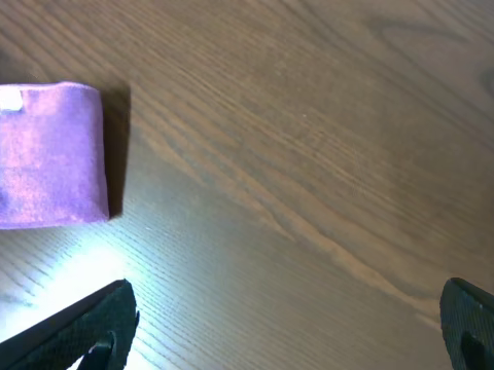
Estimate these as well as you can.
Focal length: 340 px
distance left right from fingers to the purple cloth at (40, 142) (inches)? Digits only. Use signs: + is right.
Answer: -8.6
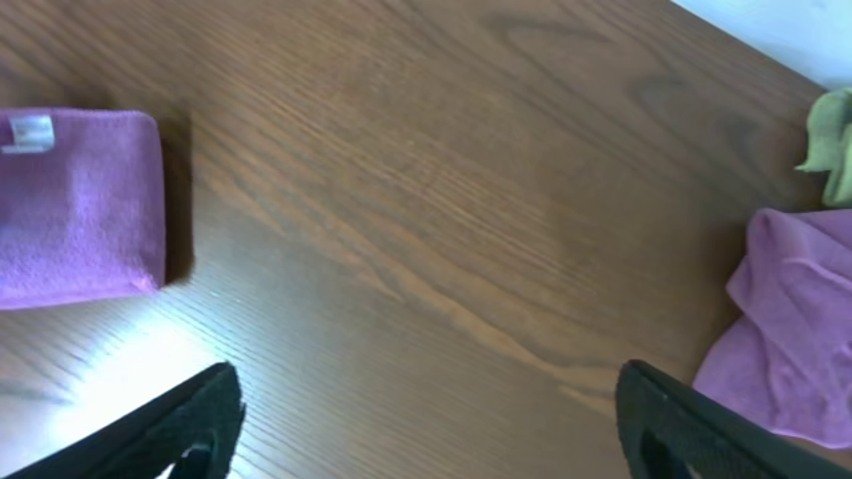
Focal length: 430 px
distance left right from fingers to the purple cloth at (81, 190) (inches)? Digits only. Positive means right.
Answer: -9.2
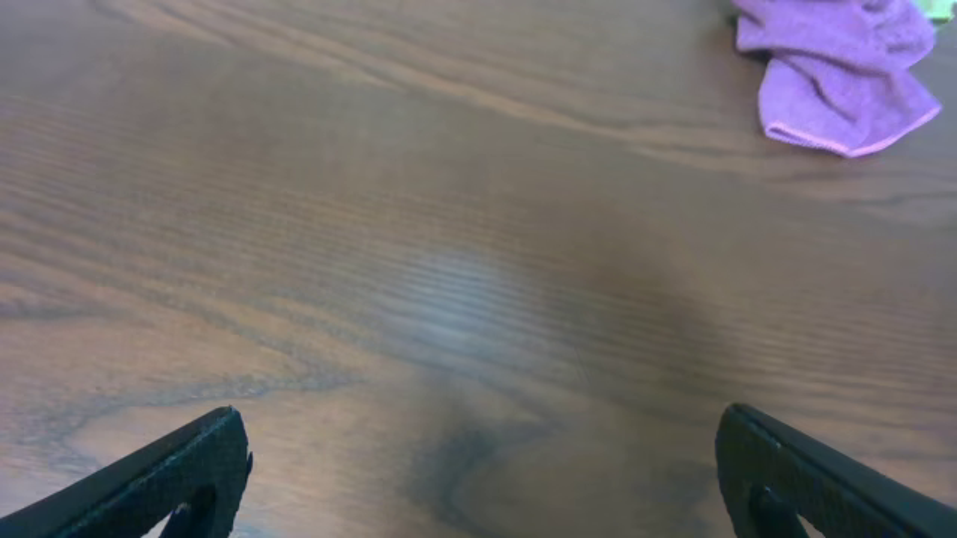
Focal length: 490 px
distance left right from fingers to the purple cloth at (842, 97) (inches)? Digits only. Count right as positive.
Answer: 9.9
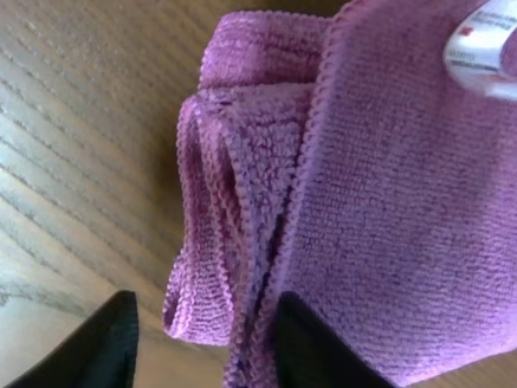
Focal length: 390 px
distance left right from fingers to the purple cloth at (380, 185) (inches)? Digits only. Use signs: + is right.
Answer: 2.0
